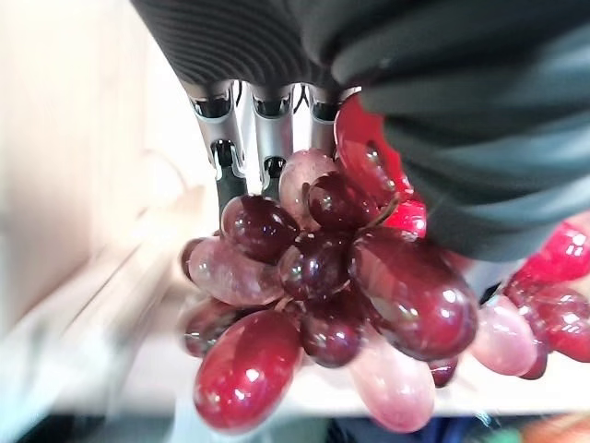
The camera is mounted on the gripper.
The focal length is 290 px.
Which is closest to the camera between the point at (377, 290) and the point at (58, 112)?
point at (377, 290)
What is the distance between the camera and the point at (418, 366)? Answer in centimeters.
8.6
Answer this for the image: the point at (243, 201) closer to the camera than the point at (110, 173)?
yes
How much distance separates the camera from the point at (265, 237)? Answer in centimeters.
8.9
What depth does the camera see the point at (376, 401) at? Answer in centimeters.
8.6
